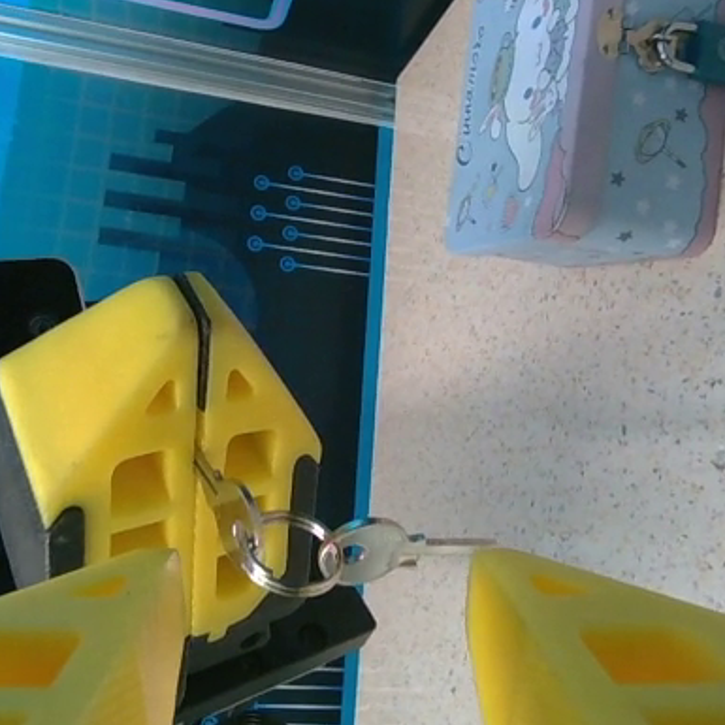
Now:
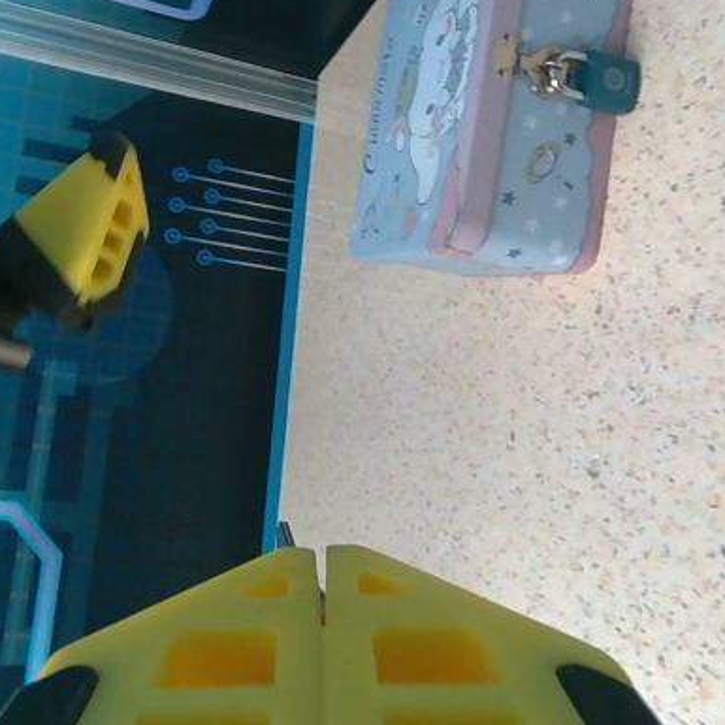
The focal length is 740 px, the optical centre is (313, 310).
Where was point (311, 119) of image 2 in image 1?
[390, 123]
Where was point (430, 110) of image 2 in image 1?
[528, 94]
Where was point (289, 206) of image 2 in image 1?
[370, 210]
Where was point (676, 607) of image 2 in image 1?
out of view
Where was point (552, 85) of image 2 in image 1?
[661, 59]
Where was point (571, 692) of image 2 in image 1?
on the gripper
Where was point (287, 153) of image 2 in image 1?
[366, 158]
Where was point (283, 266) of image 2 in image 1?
[366, 271]
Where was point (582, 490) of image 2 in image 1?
[707, 484]
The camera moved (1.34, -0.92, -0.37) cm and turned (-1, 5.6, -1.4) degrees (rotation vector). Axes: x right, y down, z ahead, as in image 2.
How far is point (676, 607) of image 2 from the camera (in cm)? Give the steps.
Same point in image 1: out of view, so can't triangulate
Estimated depth ≈ 27.0 cm
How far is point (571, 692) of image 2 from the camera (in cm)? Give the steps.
Same point in image 1: it moves with the camera, so can't triangulate
Estimated depth ≈ 5.9 cm
